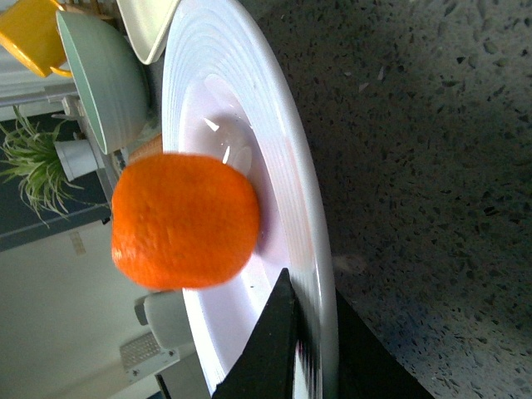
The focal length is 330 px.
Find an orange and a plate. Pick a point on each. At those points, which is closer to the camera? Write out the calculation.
Orange: pixel (187, 216), depth ≈ 13.1 cm
Plate: pixel (229, 110), depth ≈ 15.5 cm
Comparison: 13.1 < 15.5
Answer: orange
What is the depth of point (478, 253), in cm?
8.4
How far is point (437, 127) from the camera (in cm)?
8.2
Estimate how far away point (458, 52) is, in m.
0.073
